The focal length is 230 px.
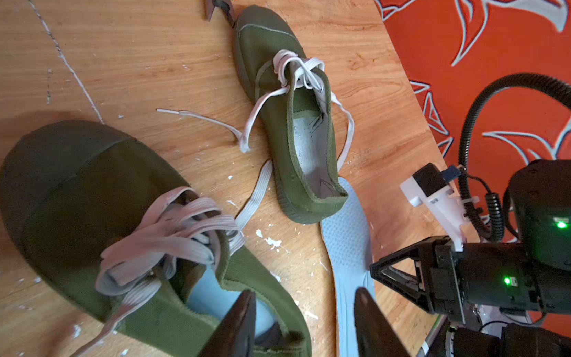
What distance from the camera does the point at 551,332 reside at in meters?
0.20

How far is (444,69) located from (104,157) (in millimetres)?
640

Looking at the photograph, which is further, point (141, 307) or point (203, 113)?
point (203, 113)

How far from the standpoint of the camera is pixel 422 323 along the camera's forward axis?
349mm

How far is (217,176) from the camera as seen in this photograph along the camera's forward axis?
0.26 metres

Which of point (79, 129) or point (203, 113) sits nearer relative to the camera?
point (79, 129)

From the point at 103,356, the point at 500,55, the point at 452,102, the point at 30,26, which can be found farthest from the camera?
the point at 452,102

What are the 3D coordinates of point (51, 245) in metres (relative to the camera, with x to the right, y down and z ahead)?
(-0.152, 0.040, 0.166)

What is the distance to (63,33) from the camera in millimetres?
219

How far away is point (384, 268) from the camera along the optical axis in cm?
29.1

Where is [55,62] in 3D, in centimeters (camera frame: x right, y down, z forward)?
(-19.7, -9.4, 21.2)

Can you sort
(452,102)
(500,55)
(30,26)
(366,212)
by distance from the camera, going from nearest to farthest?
(30,26) → (366,212) → (500,55) → (452,102)

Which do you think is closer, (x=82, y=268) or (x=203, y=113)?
(x=82, y=268)

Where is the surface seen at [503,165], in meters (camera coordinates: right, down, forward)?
(0.487, -0.027, 0.477)

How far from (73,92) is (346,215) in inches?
12.34

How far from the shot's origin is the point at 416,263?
0.857ft

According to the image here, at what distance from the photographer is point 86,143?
7.31 inches

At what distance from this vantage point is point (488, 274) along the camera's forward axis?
0.21 metres

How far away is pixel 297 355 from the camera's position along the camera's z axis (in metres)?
0.20

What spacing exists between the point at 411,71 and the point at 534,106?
0.847ft

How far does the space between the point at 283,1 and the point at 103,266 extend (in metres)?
0.40

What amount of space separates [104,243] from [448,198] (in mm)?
332

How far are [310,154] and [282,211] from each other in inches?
3.16
